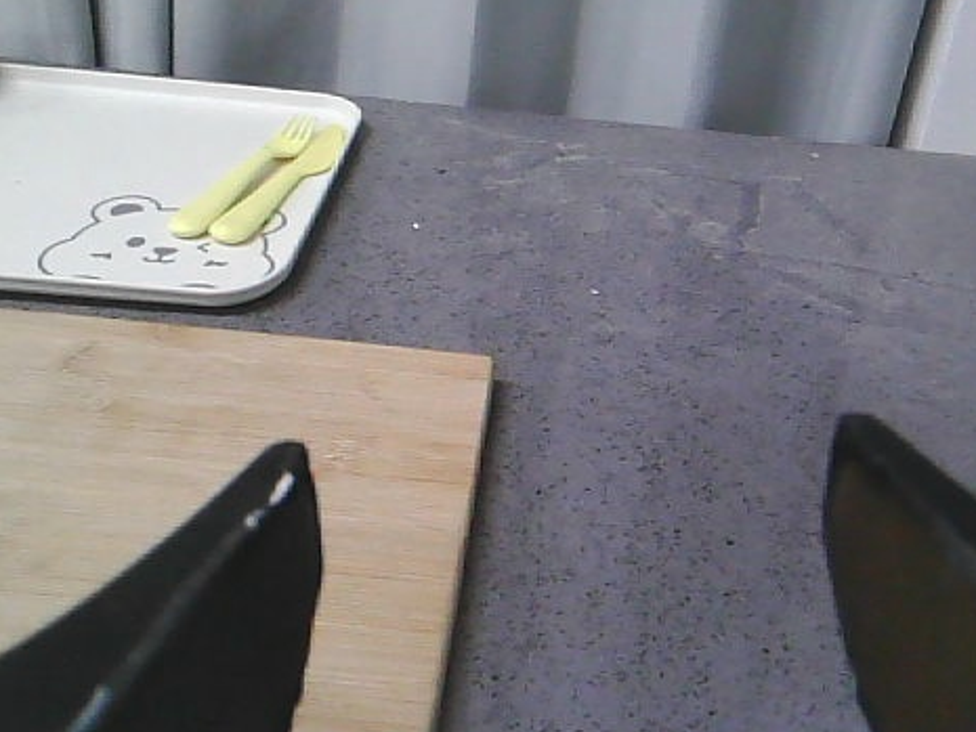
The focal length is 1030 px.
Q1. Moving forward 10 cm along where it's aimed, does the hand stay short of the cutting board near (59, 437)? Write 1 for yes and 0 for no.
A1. 1

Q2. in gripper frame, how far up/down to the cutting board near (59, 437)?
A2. down by 14.3 cm

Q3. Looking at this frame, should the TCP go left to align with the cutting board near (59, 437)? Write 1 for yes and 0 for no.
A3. 1

